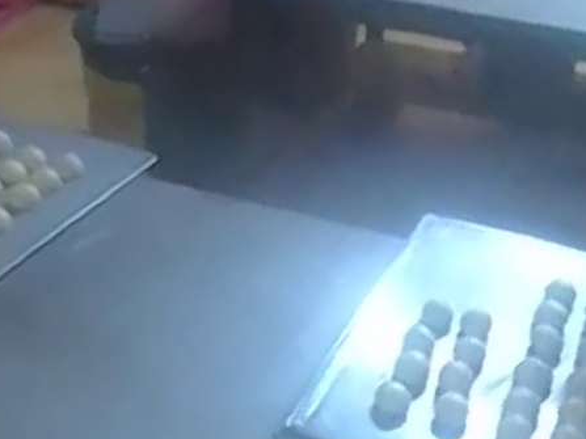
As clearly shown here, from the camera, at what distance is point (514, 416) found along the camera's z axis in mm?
1017

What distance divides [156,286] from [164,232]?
114 mm

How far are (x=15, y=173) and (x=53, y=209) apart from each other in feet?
0.413

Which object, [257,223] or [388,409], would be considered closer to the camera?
[388,409]

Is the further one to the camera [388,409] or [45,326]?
[45,326]

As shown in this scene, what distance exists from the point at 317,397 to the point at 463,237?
0.359 m

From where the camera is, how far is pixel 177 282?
1226mm

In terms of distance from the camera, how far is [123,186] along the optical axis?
143.2 cm

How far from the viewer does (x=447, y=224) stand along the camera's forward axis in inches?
52.14

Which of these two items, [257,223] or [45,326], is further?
[257,223]

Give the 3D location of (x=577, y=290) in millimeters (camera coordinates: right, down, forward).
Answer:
(328, 82, 1189)

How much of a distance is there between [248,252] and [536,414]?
1.355 feet

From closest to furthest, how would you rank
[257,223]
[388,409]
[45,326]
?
[388,409]
[45,326]
[257,223]

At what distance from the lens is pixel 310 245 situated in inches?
50.54

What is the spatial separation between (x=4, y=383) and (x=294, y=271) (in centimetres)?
34.9

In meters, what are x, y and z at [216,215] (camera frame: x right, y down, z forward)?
(-0.098, -0.005, 1.352)

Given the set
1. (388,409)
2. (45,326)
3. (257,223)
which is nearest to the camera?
(388,409)

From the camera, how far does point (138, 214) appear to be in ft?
4.504

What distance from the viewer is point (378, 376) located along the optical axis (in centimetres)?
104.5

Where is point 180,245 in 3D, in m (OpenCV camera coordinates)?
(-0.139, 0.033, 1.289)

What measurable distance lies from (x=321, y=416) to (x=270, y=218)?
0.385m

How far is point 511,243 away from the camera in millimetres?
1284

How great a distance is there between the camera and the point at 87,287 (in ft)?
4.080
